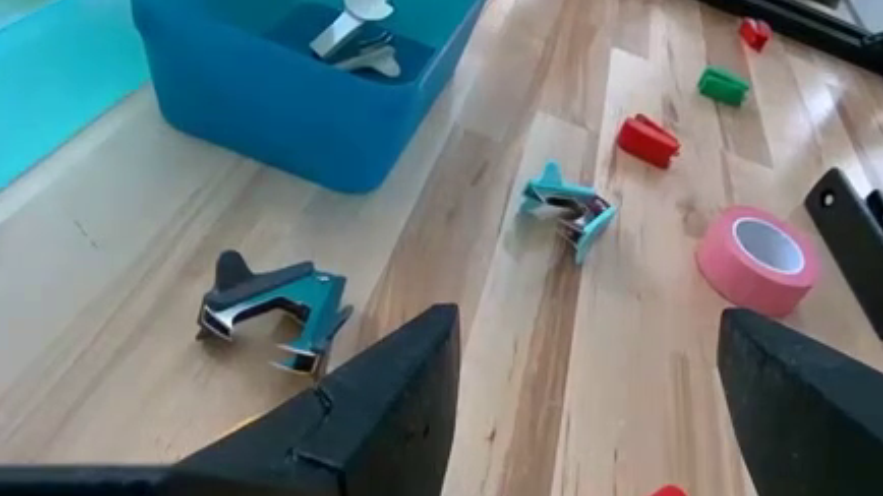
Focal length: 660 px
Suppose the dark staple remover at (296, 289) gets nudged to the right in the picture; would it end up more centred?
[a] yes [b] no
[a] yes
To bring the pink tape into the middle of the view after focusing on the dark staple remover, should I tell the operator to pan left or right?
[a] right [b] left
[a] right
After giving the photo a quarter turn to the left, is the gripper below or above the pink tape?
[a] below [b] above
[a] below
